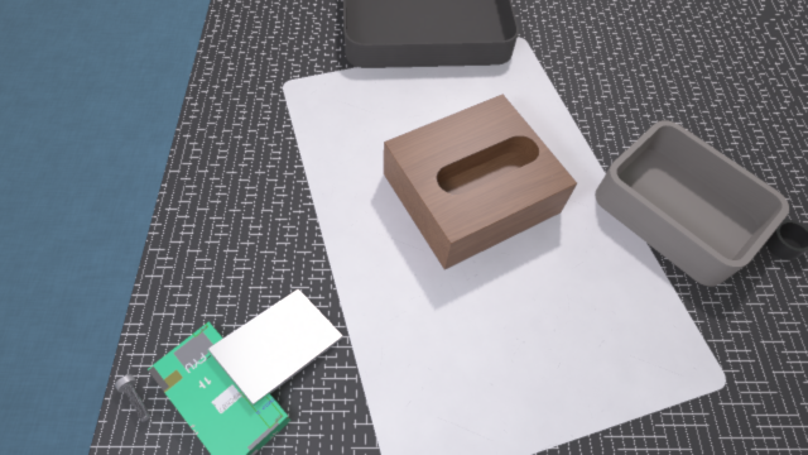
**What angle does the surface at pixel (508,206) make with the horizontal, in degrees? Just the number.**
1

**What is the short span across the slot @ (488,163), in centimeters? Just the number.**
3.6

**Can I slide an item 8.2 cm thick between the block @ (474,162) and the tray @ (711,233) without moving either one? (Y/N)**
N.

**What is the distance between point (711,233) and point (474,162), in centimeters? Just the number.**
26.0

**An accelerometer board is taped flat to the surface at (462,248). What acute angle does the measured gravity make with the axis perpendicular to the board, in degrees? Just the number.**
90

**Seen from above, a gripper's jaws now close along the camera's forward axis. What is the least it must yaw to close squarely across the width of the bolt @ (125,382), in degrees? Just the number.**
50

